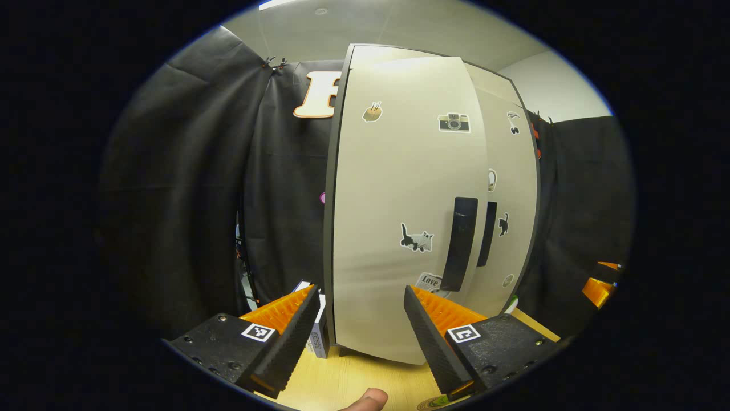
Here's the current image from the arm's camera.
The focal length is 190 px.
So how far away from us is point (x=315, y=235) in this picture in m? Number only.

0.716

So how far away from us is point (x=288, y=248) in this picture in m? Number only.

0.705

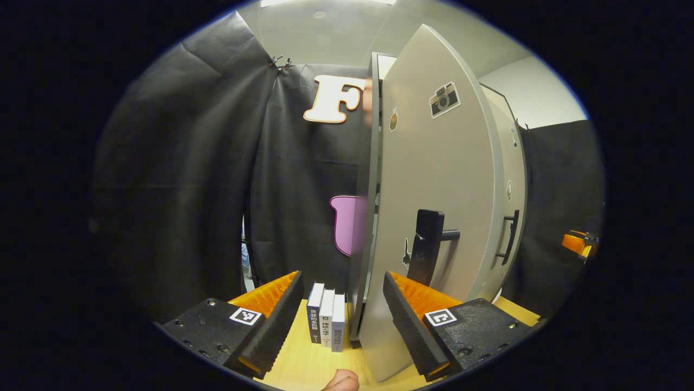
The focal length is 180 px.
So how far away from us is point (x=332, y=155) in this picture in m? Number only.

0.680

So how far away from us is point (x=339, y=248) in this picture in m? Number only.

0.708

